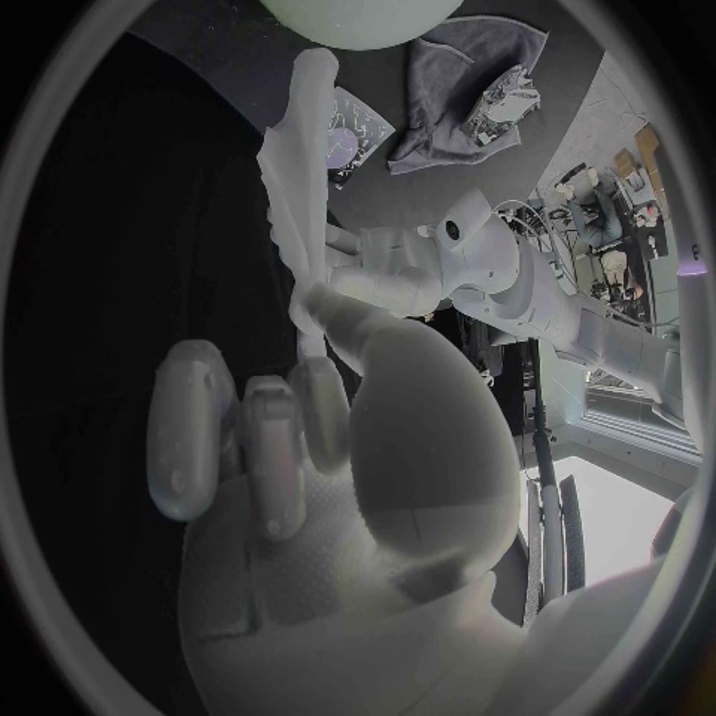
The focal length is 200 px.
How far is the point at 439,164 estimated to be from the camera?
355 mm

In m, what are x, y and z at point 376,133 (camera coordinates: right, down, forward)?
(0.043, -0.329, 0.280)

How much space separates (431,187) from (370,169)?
17.6 cm

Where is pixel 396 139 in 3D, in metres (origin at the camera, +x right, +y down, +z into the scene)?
(0.083, -0.339, 0.297)

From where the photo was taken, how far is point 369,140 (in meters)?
0.294

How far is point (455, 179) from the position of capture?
1.295 ft

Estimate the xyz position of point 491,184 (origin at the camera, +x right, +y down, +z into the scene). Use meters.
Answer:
(0.373, -0.374, 0.388)

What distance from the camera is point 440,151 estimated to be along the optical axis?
0.313 meters

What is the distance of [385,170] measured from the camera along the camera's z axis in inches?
14.76

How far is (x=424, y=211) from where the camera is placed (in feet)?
1.702

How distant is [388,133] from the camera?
0.919 ft

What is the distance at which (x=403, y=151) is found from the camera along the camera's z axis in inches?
12.02

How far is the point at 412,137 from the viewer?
277mm
